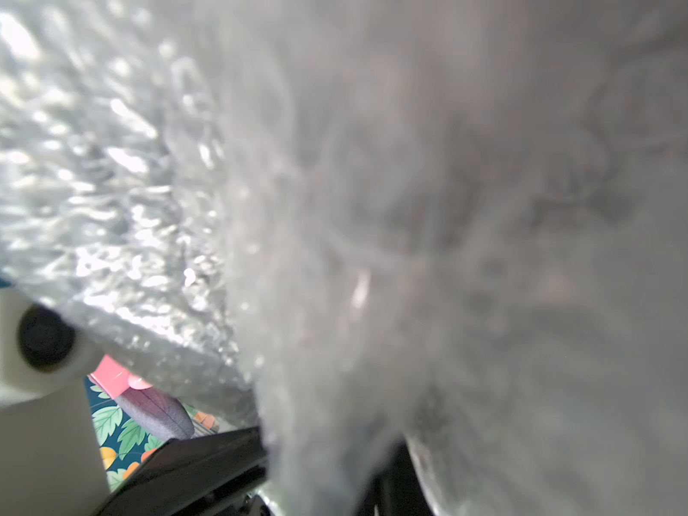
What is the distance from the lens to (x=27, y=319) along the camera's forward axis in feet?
0.266

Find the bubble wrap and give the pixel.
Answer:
(100, 179)

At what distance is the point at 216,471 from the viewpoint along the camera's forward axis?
101mm

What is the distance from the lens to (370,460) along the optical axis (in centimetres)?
7.0

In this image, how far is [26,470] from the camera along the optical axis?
0.087 m

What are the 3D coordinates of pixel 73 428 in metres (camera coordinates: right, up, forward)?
(-0.087, -0.051, 0.099)

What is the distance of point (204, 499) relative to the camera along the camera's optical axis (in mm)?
99

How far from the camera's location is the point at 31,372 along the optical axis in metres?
0.087

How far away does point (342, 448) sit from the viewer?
0.097m

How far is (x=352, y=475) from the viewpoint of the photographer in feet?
0.222
